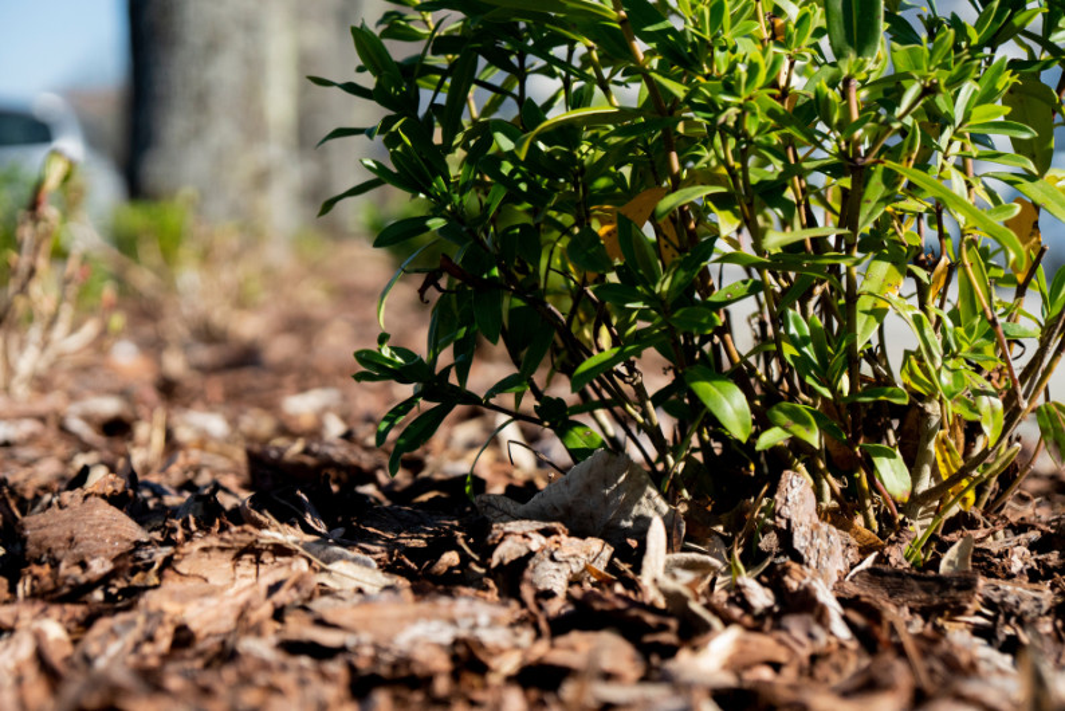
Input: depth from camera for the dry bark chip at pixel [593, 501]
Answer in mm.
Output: 663 millimetres
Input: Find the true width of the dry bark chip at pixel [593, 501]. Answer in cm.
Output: 4.0 centimetres
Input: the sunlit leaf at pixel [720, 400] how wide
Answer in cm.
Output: 1.6 centimetres
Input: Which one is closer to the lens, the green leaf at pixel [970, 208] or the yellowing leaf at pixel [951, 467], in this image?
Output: the green leaf
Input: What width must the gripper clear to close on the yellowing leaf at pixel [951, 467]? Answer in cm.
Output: 1.2 centimetres
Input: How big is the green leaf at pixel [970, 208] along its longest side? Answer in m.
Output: 0.069 metres
